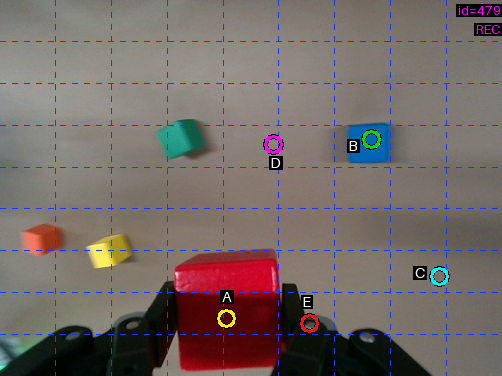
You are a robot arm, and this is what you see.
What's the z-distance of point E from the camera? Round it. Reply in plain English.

I'd say 12 cm.

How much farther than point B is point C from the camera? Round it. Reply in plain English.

I'd say 6 cm.

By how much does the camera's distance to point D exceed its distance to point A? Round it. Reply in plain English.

Roughly 34 cm.

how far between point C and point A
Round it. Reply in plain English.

That's roughly 43 cm.

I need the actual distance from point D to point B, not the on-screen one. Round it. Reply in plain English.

It comes to 15 cm.

